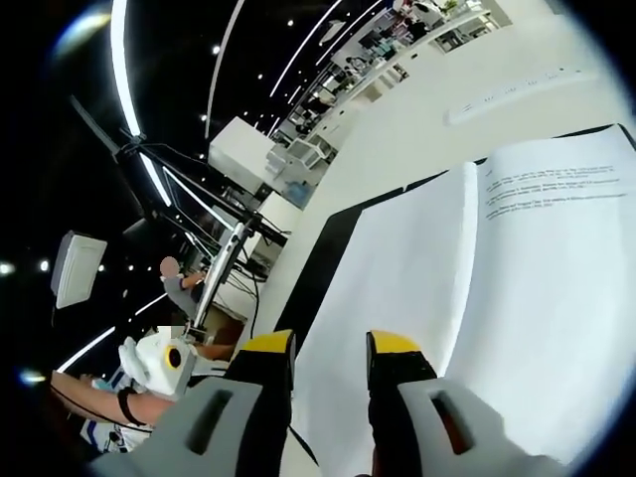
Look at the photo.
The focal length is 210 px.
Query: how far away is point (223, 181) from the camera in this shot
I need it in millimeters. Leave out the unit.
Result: 4524
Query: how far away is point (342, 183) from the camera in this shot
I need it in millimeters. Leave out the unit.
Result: 467
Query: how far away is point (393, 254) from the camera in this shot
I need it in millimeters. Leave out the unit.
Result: 201
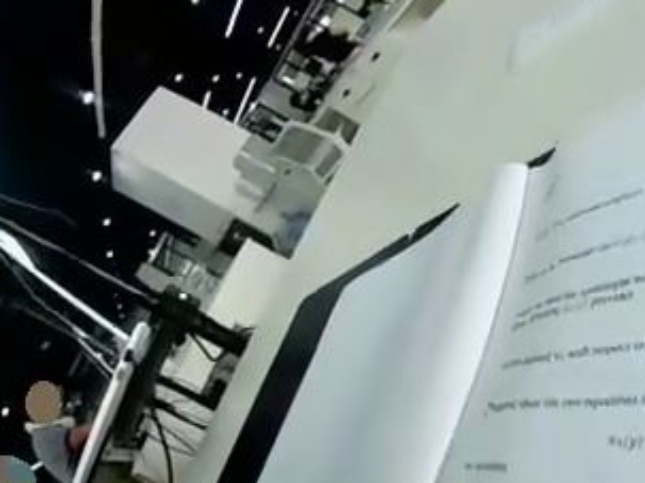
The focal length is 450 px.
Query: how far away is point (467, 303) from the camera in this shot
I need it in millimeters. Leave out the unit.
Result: 146
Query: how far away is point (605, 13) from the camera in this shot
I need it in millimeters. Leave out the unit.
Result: 182
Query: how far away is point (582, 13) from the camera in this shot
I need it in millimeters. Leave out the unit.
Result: 208
